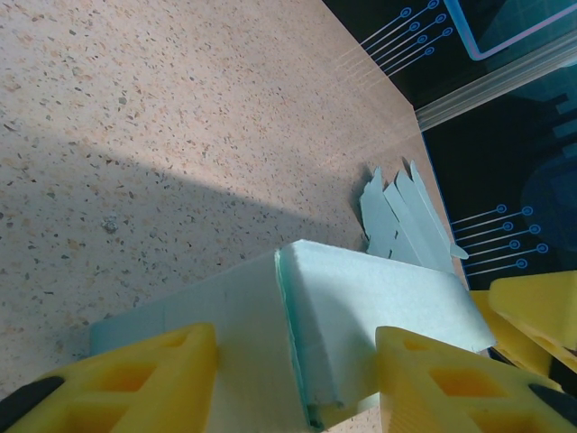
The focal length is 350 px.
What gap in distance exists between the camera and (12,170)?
13.5cm

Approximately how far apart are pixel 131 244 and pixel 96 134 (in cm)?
5.6

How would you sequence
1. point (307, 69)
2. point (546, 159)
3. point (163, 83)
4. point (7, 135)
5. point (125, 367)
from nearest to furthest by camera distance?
point (125, 367), point (7, 135), point (163, 83), point (307, 69), point (546, 159)

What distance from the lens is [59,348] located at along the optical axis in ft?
0.421

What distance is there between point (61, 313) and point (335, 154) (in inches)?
11.72

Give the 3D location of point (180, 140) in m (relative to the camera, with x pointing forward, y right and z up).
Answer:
(0.210, -0.064, 0.045)

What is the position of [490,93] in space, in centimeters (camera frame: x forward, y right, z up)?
(72.4, 42.2, 25.5)

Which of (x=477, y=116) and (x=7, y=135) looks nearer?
(x=7, y=135)

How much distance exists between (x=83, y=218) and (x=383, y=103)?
550 millimetres

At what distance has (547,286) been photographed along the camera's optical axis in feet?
0.517

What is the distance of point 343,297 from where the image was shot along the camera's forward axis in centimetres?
9.3

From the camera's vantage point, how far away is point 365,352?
0.087 m

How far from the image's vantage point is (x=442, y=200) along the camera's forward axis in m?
0.705

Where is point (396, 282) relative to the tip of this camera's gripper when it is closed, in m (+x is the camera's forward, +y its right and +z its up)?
(0.031, 0.037, 0.011)

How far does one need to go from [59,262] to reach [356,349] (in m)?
0.120

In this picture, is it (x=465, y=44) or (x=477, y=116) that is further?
(x=477, y=116)

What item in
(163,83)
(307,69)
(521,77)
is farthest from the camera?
(521,77)

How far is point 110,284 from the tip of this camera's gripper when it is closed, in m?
0.097

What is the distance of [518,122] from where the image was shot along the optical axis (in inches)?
27.30

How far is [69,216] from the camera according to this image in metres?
0.147

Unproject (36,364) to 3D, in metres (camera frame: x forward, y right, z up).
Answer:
(0.122, -0.088, -0.052)

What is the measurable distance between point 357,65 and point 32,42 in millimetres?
483

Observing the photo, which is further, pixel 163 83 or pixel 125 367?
pixel 163 83

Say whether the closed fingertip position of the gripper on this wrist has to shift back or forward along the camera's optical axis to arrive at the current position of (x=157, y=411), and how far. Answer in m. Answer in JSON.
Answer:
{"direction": "back", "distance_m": 0.037}

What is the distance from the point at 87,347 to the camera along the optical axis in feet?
0.445

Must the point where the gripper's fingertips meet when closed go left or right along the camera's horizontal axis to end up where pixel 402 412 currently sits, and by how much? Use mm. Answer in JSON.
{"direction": "right", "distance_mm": 22}

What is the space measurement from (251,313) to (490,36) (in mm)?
744
